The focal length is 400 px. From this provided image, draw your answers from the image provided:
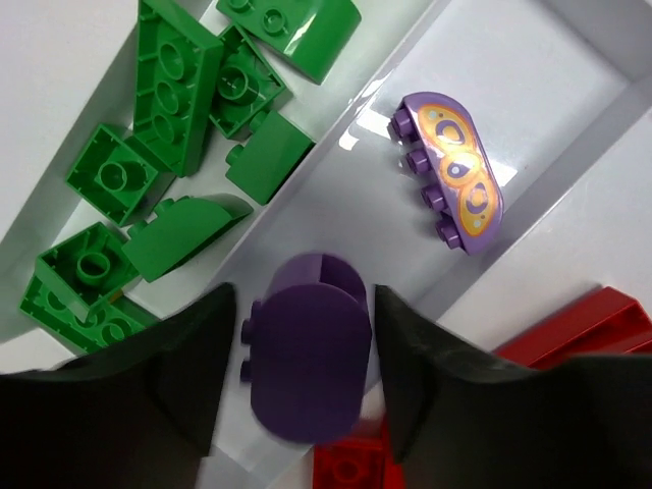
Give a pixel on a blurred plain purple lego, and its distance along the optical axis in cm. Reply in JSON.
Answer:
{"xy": [306, 357], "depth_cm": 13.1}

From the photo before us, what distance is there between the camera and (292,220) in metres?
0.187

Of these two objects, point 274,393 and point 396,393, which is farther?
point 274,393

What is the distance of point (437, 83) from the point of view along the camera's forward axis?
0.167 meters

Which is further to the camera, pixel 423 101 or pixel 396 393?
pixel 423 101

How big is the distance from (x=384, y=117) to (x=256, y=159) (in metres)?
0.061

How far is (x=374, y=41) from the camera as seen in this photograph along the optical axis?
0.167 m

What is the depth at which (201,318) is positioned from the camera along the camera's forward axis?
0.107 m

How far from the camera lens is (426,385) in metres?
0.073

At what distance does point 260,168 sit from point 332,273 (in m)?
0.048

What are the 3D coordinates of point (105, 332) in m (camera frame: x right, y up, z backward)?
(-0.107, -0.042, -0.199)

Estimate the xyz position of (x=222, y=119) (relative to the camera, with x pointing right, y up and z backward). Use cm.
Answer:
(-3.9, 5.2, -16.2)

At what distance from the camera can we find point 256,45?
0.166 metres

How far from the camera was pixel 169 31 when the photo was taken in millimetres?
141

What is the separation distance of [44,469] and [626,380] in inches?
2.66

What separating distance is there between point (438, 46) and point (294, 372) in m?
0.141

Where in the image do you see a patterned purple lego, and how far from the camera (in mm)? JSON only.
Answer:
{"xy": [458, 185], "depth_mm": 146}

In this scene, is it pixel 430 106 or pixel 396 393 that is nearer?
pixel 396 393

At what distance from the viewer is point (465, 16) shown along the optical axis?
0.528 ft
